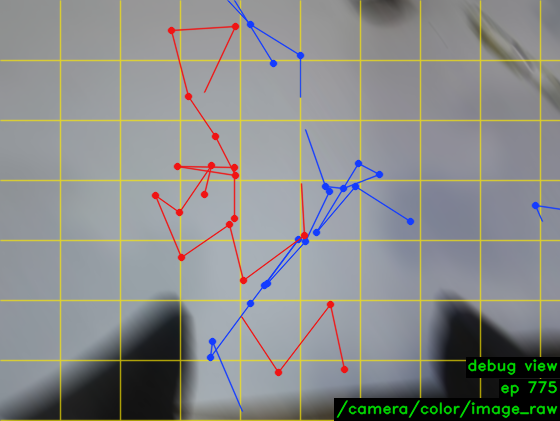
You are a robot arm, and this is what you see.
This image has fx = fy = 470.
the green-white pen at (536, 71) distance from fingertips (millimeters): 340
